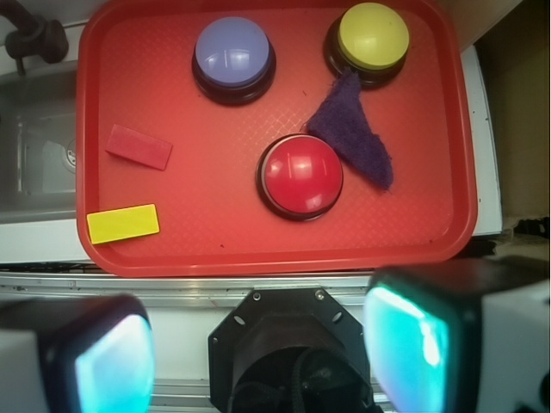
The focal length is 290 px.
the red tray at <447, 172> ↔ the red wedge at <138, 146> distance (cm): 33
